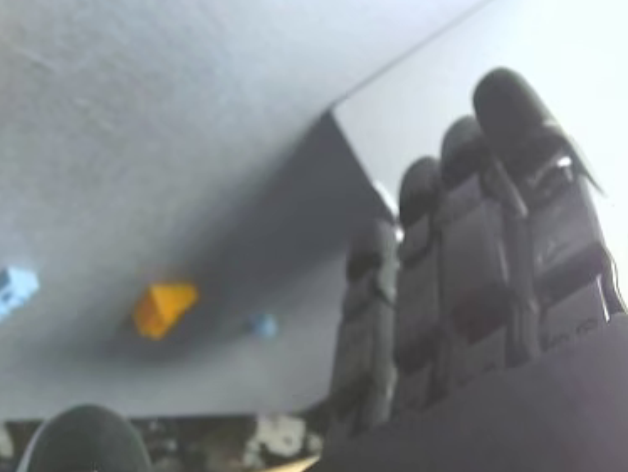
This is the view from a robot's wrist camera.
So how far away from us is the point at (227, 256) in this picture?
~37.8 cm
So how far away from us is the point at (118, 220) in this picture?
~30.1 cm
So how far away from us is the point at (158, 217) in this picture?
~31.2 cm
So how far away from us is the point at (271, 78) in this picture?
~26.0 cm
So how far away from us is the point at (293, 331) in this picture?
~55.4 cm
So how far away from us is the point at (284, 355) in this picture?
~61.3 cm
